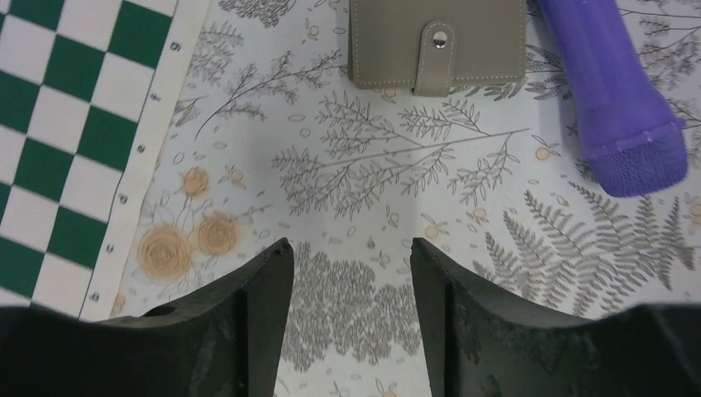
For the card holder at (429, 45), what's the left/right correction for the gripper (centimeters)?
right by 4.6
How far is the card holder in front of your fingers, counting only the gripper's forward direction (centimeters)?
12.6
